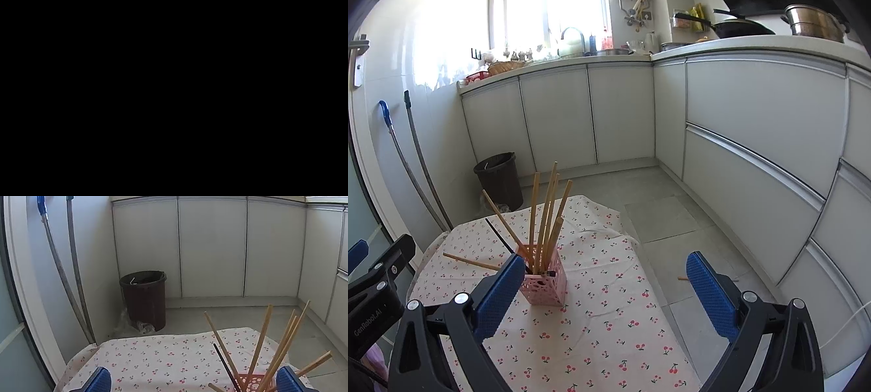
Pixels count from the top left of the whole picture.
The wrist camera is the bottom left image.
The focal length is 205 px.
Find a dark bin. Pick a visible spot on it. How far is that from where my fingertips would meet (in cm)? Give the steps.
Where the fingertips would meet: at (194, 366), depth ≈ 13.1 cm
Dark bin: at (144, 298), depth ≈ 99.7 cm
Ahead = object depth − fingertip depth = 99.7 − 13.1 = 86.6 cm
Right of the fingertips ≈ -25.2 cm
Down from the fingertips ≈ -10.4 cm
Total distance = √(ahead² + right² + down²) = √(86.6² + (-25.2)² + (-10.4)²) = 90.8 cm
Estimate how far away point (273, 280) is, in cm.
125.5
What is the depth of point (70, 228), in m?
0.529
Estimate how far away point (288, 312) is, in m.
1.276
